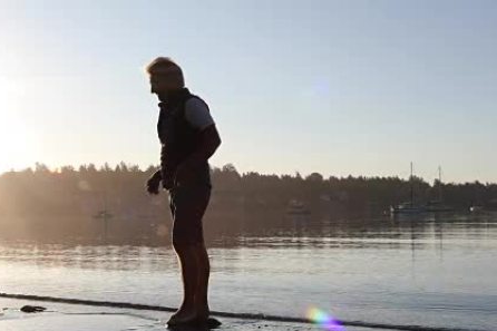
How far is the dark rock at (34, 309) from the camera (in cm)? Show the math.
Opposite edges: (20, 309), (46, 309)
Real span ≈ 35.1 cm
Span in pixels = 46 - 20 = 26 px
Focal length ≈ 740 px
Distance = focal length * real span / span in pixels = 740 * 35.1 / 26 = 999.0 cm
